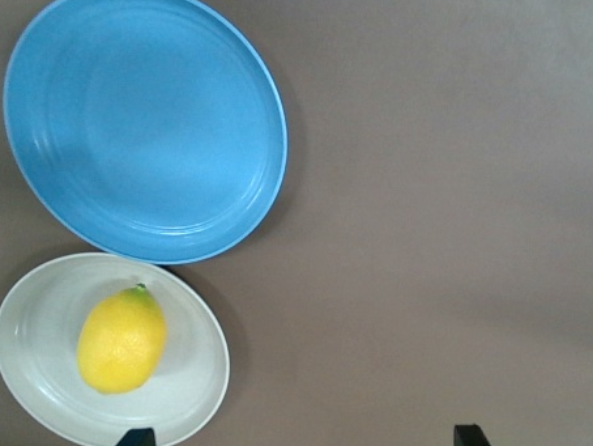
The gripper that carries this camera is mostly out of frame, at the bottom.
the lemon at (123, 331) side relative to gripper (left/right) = left
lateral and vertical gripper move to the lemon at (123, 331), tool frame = left: 15.5 centimeters; down: 3.0 centimeters
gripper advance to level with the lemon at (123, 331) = 22.5 centimeters
